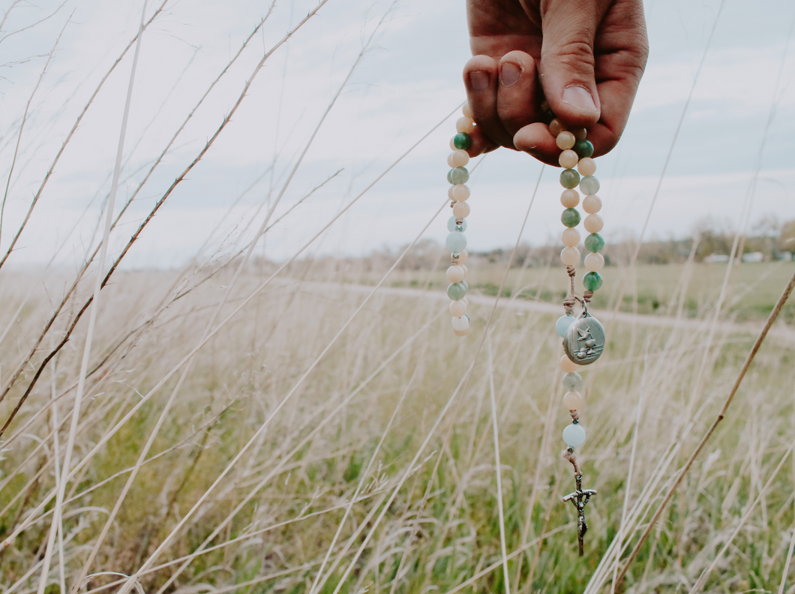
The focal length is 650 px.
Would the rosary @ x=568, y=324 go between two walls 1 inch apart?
no
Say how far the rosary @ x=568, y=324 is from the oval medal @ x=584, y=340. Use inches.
0.5
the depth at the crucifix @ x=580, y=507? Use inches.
10.5
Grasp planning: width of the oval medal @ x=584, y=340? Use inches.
0.6
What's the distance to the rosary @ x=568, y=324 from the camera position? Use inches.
11.0
